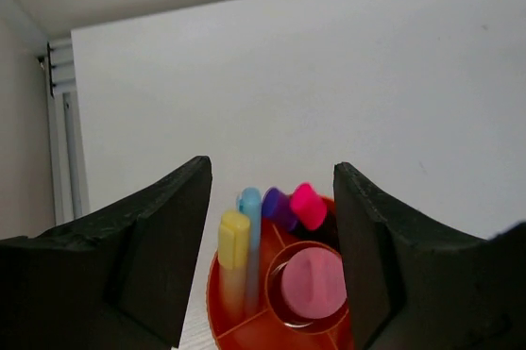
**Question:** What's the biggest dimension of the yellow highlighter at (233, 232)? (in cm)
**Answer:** Roughly 8.1 cm.

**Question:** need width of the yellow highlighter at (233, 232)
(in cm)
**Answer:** Roughly 2.0 cm.

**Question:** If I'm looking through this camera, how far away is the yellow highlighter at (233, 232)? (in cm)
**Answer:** Roughly 26.1 cm.

